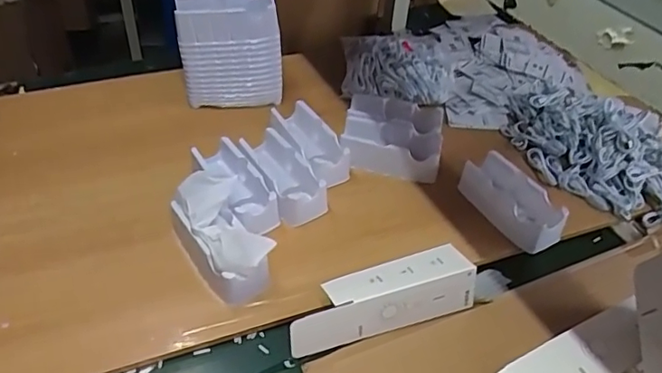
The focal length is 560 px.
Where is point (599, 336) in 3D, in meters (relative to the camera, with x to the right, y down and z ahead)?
(0.302, 0.169, 0.627)

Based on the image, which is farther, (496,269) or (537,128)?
(537,128)

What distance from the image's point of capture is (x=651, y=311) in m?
0.615

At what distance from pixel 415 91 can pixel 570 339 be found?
0.543m

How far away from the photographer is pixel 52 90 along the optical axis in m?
0.980

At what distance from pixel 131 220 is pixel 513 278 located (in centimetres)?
55.4

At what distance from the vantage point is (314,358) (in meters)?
0.656

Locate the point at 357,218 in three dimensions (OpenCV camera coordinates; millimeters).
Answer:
(40, 48, 837)

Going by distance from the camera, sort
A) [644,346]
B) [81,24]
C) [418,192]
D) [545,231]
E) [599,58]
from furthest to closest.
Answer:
[81,24] → [418,192] → [545,231] → [644,346] → [599,58]

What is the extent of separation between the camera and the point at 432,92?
103.7cm

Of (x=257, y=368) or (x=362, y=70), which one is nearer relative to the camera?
(x=257, y=368)

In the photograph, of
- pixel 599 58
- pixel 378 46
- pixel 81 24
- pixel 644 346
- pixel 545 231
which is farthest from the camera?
pixel 81 24

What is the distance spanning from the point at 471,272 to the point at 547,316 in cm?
11.8

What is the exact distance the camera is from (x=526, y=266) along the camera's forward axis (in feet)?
2.669

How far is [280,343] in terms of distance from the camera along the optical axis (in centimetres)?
68.3

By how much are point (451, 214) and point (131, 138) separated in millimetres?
510

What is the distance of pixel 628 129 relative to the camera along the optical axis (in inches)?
37.24

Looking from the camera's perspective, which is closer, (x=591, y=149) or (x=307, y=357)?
(x=307, y=357)

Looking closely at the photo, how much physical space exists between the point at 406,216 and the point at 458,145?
220mm

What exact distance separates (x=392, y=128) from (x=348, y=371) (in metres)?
0.435

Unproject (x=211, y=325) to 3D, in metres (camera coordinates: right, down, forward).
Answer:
(-0.147, 0.170, 0.682)

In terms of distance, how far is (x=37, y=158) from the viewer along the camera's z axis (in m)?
0.868

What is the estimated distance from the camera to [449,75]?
106.4cm
